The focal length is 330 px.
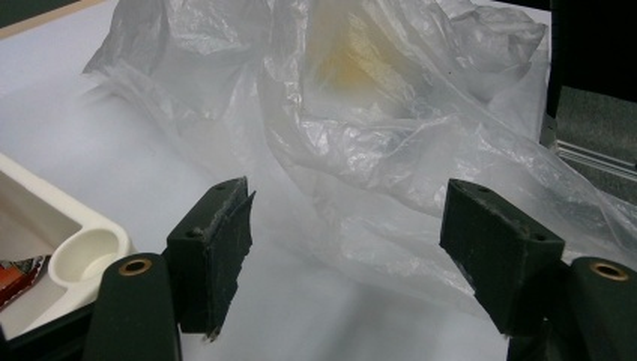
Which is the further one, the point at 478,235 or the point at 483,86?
the point at 483,86

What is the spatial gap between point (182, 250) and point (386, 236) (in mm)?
142

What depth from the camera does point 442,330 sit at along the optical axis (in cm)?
15.6

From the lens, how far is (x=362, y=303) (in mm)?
164

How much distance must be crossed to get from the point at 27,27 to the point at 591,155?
1527mm

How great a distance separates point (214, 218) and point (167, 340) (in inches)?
1.14

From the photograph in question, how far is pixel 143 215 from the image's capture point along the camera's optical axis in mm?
197

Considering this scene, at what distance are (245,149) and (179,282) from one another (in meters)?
0.174

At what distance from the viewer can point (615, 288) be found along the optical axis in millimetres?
61

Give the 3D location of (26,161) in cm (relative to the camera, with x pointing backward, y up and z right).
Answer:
(-22.4, 1.3, -20.2)

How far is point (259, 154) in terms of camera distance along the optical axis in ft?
0.750

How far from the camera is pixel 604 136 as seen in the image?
3.991ft

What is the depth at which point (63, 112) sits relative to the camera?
259 mm

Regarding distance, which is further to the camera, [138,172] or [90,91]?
[90,91]

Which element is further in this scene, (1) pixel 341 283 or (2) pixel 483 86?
(2) pixel 483 86

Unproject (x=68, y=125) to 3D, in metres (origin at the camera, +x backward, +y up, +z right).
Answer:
(-0.248, 0.042, -0.192)

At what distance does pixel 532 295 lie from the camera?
73 mm
